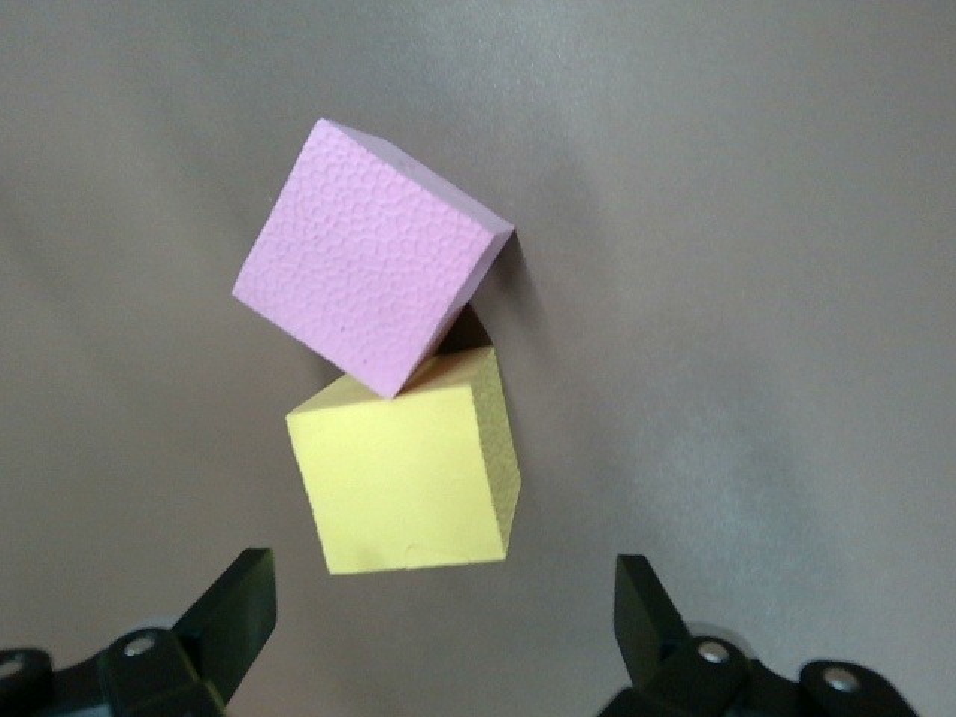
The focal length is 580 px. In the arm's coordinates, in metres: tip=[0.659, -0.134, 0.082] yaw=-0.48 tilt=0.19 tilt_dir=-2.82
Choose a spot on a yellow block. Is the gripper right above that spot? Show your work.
Yellow block: pixel (413, 481)
Spot straight below the gripper: (460, 539)
Gap right in the picture ≈ -0.015 m
Gap up in the picture ≈ 0.019 m
Picture right, in the arm's axes = (cos(yaw), sin(yaw)) = (cos(-0.48), sin(-0.48)) = (0.887, -0.462)
Picture up, in the arm's axes = (-sin(yaw), cos(yaw)) = (0.462, 0.887)
Move = gap right · picture right + gap up · picture up = -0.015 · (0.887, -0.462) + 0.019 · (0.462, 0.887) = (-0.005, 0.024) m
Goal = tip + move = (0.659, -0.134) + (-0.005, 0.024) = (0.654, -0.110) m
Length of the move = √((-0.005)² + 0.024²) = 0.025 m
Lined up (within 0.02 m)? 0.025 ≥ 0.02, so no
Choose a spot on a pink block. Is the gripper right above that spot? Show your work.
Pink block: pixel (374, 250)
Spot straight below the gripper: (460, 539)
Gap right in the picture ≈ -0.021 m
Gap up in the picture ≈ 0.093 m
Picture right, in the arm's axes = (cos(yaw), sin(yaw)) = (cos(-0.48), sin(-0.48)) = (0.887, -0.462)
Picture up, in the arm's axes = (-sin(yaw), cos(yaw)) = (0.462, 0.887)
Move = gap right · picture right + gap up · picture up = -0.021 · (0.887, -0.462) + 0.093 · (0.462, 0.887) = (0.024, 0.092) m
Goal = tip + move = (0.659, -0.134) + (0.024, 0.092) = (0.683, -0.042) m
Length of the move = √(0.024² + 0.092²) = 0.095 m
Lined up (within 0.02 m)? 0.095 ≥ 0.02, so no
